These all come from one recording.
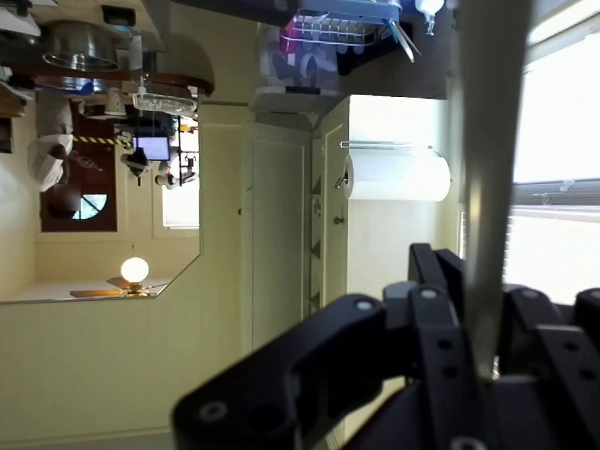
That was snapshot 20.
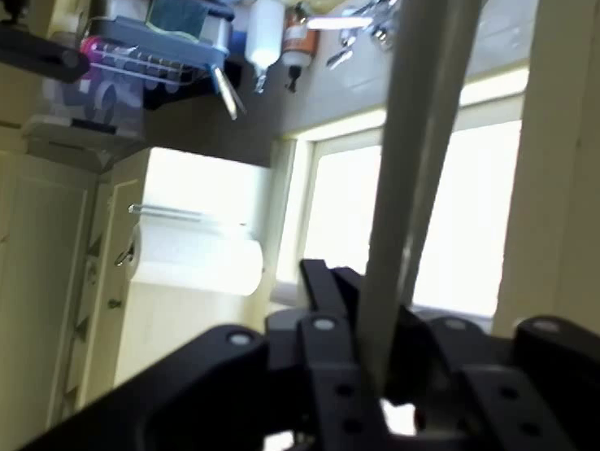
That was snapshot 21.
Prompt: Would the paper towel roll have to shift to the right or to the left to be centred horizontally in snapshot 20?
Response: Left.

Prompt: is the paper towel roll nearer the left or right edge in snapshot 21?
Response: Left.

